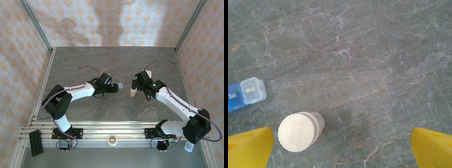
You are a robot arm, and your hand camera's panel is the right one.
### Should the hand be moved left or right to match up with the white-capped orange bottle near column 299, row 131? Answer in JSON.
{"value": "left"}

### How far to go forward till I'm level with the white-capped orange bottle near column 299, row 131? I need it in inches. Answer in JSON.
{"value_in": 1.6}

